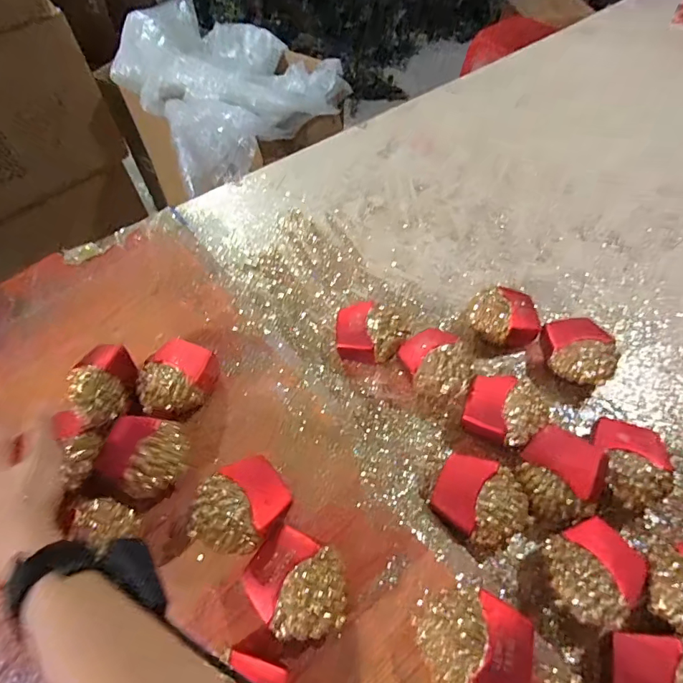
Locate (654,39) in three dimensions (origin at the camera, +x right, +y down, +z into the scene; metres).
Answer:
(0.700, -0.677, 0.978)

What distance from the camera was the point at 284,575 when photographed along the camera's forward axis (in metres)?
0.356

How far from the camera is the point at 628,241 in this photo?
25.12 inches

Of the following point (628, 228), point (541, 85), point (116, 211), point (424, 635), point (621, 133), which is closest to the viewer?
point (424, 635)

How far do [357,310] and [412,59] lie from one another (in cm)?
242.1

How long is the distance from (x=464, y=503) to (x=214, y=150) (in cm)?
103.9

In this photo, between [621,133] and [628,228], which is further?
[621,133]

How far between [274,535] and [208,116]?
3.305ft

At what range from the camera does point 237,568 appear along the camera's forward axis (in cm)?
40.3

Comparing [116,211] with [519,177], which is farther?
[116,211]

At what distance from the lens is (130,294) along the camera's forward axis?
22.36 inches

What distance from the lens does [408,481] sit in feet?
1.438

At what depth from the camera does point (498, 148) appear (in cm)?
78.5

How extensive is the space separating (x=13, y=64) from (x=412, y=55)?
1954 mm

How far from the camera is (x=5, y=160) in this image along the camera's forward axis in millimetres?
1212

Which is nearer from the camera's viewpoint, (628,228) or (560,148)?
(628,228)

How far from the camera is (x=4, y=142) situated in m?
1.189

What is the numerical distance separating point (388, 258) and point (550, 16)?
220.3 centimetres

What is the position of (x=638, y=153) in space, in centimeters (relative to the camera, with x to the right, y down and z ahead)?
(52.2, -33.1, 77.3)

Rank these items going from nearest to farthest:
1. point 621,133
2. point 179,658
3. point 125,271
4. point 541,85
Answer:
1. point 179,658
2. point 125,271
3. point 621,133
4. point 541,85

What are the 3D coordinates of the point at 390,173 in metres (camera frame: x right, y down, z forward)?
(0.085, -0.288, 0.752)

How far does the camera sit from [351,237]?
25.97 inches

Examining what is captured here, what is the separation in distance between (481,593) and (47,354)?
52.4 centimetres
